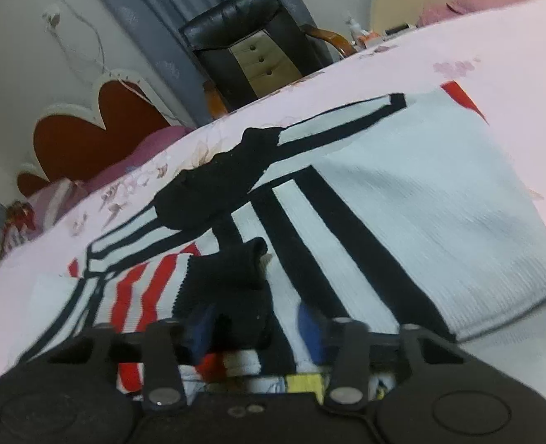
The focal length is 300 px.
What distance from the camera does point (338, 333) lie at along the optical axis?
3.58 inches

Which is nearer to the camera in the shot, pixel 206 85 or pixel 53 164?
pixel 206 85

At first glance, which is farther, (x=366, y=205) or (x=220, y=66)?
(x=220, y=66)

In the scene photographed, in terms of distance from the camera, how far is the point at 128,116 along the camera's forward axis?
1.463 m

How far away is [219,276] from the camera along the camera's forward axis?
0.157m

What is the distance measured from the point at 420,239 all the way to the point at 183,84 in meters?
1.443

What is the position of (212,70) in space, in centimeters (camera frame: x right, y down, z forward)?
(-23.3, -60.7, 111.9)

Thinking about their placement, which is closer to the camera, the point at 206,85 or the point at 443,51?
the point at 443,51

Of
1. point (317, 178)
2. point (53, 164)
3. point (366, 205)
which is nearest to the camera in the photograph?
point (366, 205)

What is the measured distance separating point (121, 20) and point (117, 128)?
61.3cm

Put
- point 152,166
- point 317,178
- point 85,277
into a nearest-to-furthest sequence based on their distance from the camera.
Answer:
1. point 317,178
2. point 85,277
3. point 152,166

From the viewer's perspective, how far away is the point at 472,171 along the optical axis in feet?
0.496

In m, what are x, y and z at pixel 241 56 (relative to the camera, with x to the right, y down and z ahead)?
(-0.117, -0.655, 1.102)

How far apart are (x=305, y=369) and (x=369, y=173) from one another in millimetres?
126

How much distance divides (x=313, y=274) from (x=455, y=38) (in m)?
0.318

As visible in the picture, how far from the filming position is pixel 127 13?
1061 mm

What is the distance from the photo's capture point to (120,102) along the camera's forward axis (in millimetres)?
1413

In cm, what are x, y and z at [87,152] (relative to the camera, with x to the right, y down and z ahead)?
(-108.6, -42.5, 156.8)

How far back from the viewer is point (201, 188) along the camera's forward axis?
0.289 metres

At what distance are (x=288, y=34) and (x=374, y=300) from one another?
4.066 ft

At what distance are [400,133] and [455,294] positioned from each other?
12.6cm

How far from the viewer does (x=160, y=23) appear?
112.3 cm

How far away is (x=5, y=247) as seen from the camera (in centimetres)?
132.0
